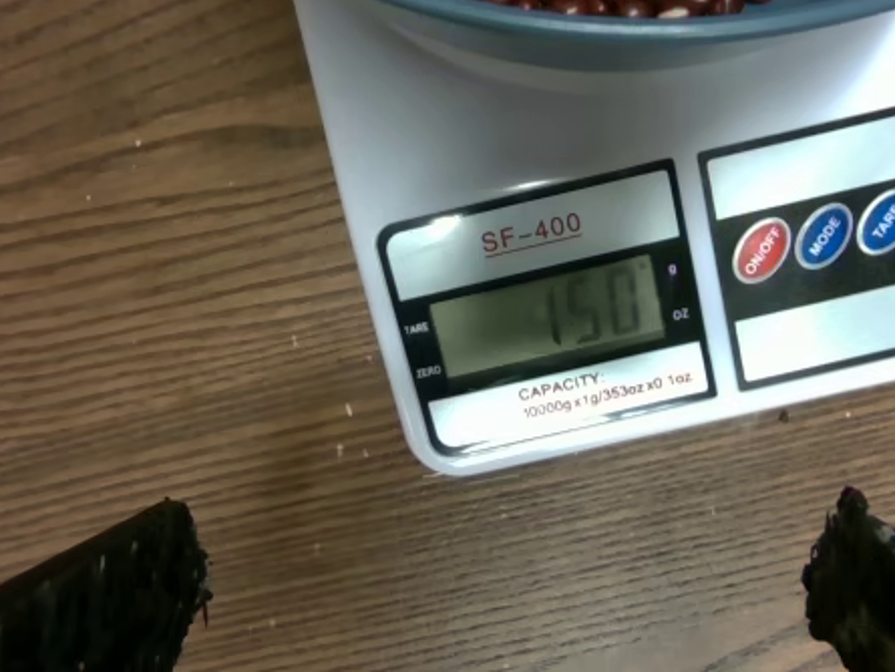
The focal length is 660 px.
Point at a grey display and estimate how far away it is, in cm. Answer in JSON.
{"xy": [588, 310], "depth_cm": 15.1}
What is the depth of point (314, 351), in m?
0.170
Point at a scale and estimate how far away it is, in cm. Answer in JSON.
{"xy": [712, 240], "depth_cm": 14.8}
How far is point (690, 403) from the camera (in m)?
0.154
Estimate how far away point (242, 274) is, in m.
0.169
